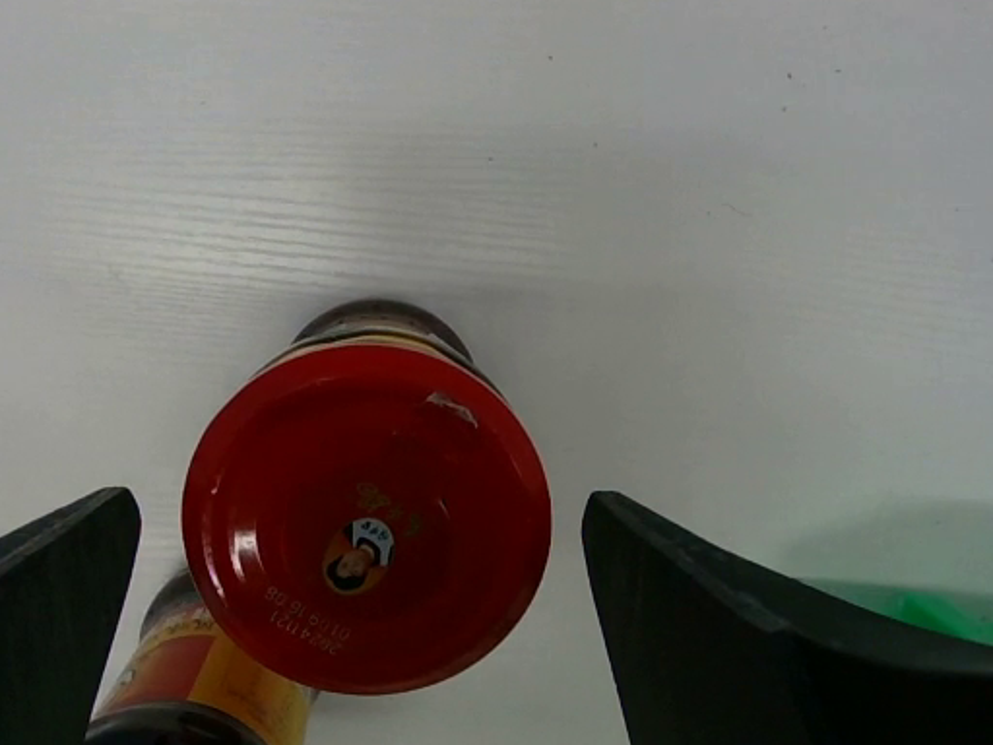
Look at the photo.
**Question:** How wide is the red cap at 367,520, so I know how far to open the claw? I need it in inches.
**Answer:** 2.5

